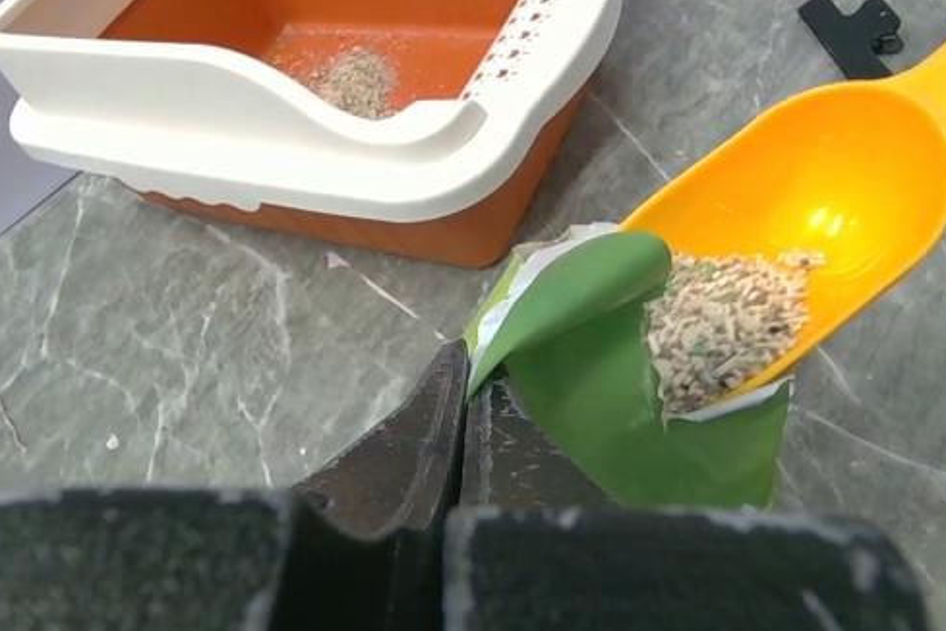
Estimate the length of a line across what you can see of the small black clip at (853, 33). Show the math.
Actual span ≈ 4.7 cm
Opposite edges: (829, 52), (889, 7)
Span in pixels = √((889 − 829)² + (52 − 7)²) = 75 px
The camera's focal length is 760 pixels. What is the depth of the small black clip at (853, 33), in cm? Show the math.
Depth = focal length × actual span / span in pixels = 760 × 4.7 / 75 = 47.6 cm
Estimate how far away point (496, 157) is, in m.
0.365
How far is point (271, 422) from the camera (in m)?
0.446
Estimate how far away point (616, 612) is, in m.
0.031
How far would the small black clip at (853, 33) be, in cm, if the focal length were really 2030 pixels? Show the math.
Depth = focal length × actual span / span in pixels = 2030 × 4.7 / 75 = 127.2 cm
